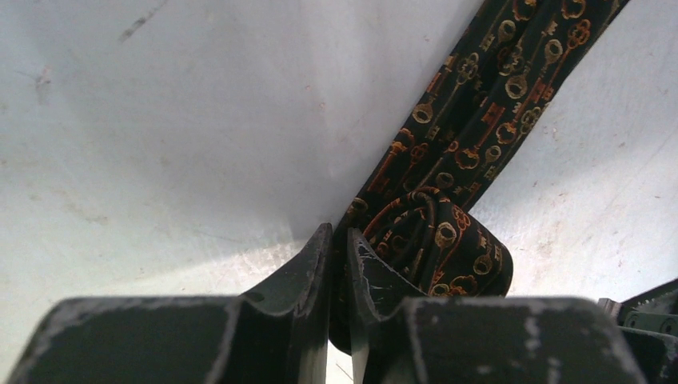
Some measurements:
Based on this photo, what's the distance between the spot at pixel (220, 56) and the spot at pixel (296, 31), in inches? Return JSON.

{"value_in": 1.0}

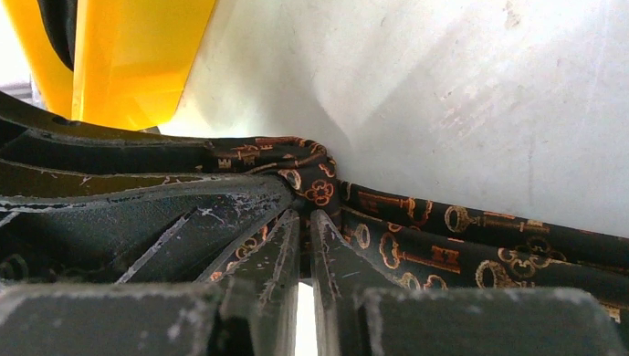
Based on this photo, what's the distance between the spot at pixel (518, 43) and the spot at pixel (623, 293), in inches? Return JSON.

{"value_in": 2.5}

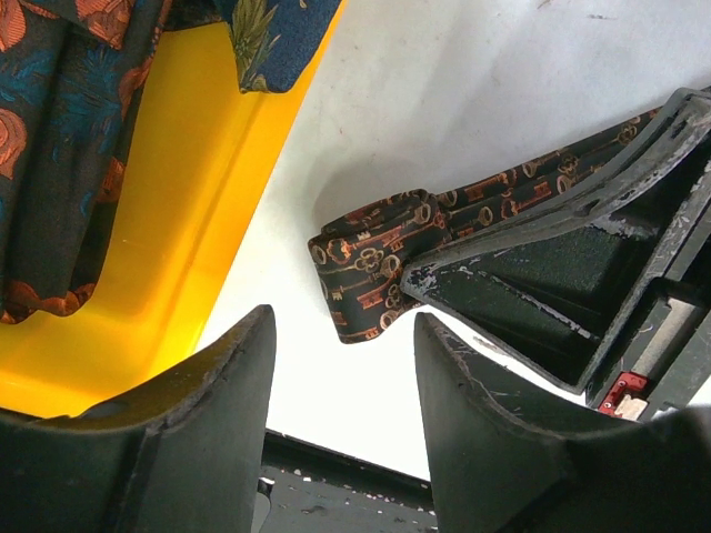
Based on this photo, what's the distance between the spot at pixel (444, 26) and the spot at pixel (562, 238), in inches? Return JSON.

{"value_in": 4.8}

